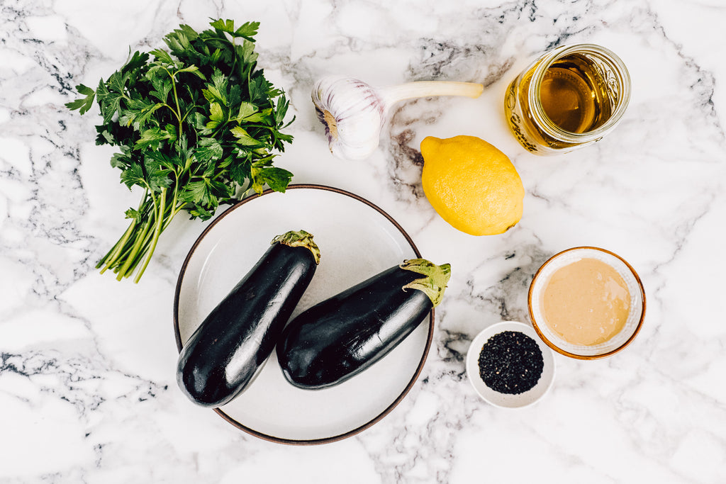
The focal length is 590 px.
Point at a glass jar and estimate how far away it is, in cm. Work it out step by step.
Location: (568, 98)
Edges: (512, 130), (624, 65)
Size in pixels = sqrt((624 - 512)^2 + (130 - 65)^2) = 129 px
Real size: about 10.6 cm
Depth = focal length * real size / size in pixels = 590 * 10.6 / 129 = 48.5 cm
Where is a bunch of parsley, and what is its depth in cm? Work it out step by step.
Location: (188, 130)
Edges: (116, 272), (244, 24)
Size in pixels = sqrt((244 - 116)^2 + (272 - 24)^2) = 279 px
Real size: about 21.1 cm
Depth = focal length * real size / size in pixels = 590 * 21.1 / 279 = 44.6 cm
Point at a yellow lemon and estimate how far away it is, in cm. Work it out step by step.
Location: (471, 184)
Edges: (422, 141), (515, 223)
Size in pixels = sqrt((515 - 422)^2 + (223 - 141)^2) = 124 px
Real size: about 9.8 cm
Depth = focal length * real size / size in pixels = 590 * 9.8 / 124 = 46.6 cm
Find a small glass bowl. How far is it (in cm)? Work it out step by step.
Location: (610, 342)
Edges: (530, 290), (643, 316)
Size in pixels = sqrt((643 - 530)^2 + (316 - 290)^2) = 116 px
Real size: about 9.9 cm
Depth = focal length * real size / size in pixels = 590 * 9.9 / 116 = 50.4 cm
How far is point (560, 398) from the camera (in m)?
0.541
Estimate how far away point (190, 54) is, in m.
0.442
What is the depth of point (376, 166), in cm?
52.4
